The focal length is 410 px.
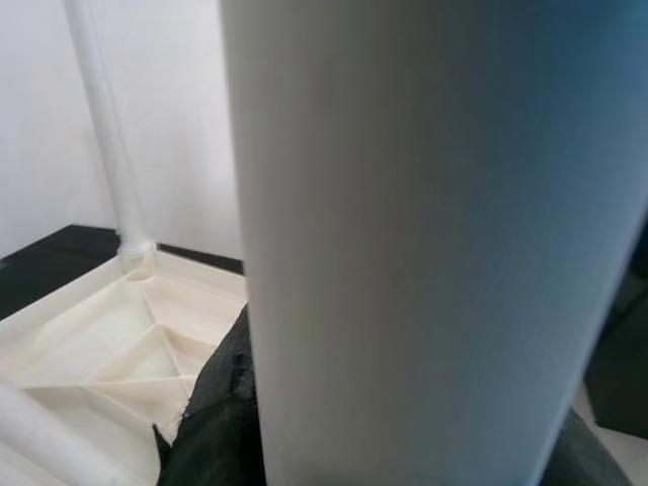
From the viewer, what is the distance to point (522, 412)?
0.193 feet

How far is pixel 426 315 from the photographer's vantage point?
0.174 ft

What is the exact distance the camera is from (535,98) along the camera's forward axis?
0.139ft

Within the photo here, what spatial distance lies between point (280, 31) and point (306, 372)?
1.83 inches

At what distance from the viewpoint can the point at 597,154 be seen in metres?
0.044

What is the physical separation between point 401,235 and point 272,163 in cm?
1.9

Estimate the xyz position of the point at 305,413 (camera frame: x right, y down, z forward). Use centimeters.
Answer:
(-0.3, 2.8, 6.6)

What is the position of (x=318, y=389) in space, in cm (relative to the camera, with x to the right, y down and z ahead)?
(-0.1, 2.3, 6.3)

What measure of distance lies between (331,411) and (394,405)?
0.033 feet

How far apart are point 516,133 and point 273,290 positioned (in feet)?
0.124

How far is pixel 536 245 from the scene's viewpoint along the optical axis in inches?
1.88

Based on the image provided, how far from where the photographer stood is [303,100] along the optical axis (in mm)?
49

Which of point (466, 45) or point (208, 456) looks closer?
point (466, 45)

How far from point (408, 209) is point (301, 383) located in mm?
33

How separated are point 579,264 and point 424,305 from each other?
0.019 meters

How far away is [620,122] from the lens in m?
0.043

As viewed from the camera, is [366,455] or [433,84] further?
[366,455]

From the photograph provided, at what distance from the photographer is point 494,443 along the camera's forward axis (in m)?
0.061

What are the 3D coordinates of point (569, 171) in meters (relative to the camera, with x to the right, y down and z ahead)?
(0.027, -0.007, 0.045)

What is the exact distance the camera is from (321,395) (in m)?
0.063
